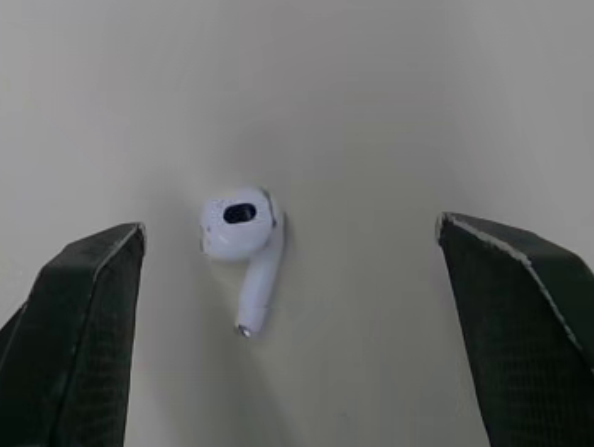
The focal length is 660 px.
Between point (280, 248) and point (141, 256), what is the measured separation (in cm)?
3.1

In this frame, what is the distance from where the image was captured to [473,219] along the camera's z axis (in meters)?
0.106

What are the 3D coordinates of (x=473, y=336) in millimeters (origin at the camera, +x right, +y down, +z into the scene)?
(24, 16, 97)

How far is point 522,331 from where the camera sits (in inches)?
3.07

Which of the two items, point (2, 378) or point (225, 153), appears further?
point (225, 153)

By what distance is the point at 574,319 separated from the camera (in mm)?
70

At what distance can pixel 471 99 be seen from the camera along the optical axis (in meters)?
0.134

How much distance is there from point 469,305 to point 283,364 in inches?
1.87

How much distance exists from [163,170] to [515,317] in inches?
2.88

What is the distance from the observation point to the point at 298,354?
13.2 centimetres

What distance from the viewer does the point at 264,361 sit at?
0.131 m

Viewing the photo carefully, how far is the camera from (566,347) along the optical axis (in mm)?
69

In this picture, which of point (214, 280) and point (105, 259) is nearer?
point (105, 259)

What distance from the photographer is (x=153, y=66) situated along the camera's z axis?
0.414 feet

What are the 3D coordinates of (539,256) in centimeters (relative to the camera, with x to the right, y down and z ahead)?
(2.7, 0.4, 7.9)

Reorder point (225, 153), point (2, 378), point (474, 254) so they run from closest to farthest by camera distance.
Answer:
point (2, 378)
point (474, 254)
point (225, 153)

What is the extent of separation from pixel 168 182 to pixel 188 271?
1.8 centimetres

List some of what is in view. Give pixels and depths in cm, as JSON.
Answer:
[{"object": "white earbud", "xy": [242, 237], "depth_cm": 12.9}]
